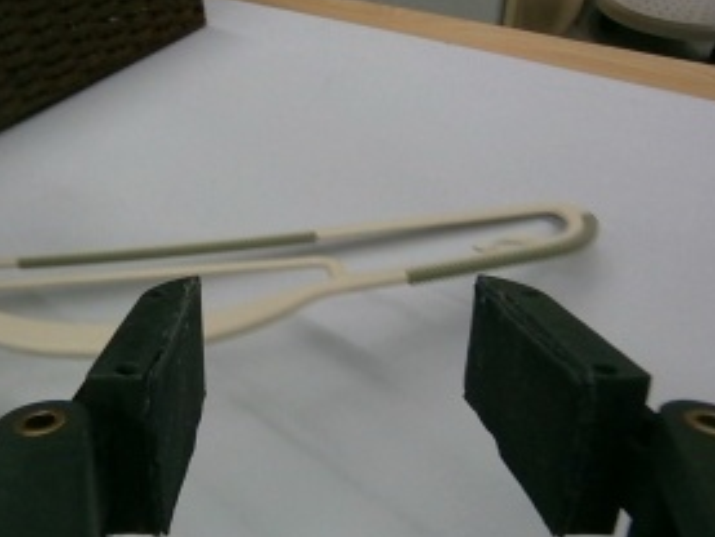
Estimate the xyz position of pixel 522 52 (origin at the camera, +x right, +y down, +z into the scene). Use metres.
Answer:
(0.131, -0.173, 0.475)

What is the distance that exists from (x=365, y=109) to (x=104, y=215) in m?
0.186

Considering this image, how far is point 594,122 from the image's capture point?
1.198 ft

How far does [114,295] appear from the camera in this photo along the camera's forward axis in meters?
0.267

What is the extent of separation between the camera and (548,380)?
8.1cm

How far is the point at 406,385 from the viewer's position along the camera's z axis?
0.750ft

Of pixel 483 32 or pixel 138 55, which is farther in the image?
pixel 483 32

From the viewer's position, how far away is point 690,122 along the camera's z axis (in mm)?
361

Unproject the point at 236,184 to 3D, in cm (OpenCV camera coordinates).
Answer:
(-7.3, -5.0, 33.2)

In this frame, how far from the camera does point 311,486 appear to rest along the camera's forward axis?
0.199 meters

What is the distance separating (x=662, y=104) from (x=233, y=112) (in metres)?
0.277

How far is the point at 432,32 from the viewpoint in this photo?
512 millimetres

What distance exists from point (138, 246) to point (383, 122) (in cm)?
17.8

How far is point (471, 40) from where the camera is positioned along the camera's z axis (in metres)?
0.497

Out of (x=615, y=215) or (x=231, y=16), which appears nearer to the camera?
(x=615, y=215)

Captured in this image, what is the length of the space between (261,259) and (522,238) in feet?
0.428

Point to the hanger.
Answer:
(259, 277)

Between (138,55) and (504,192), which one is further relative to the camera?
(138,55)
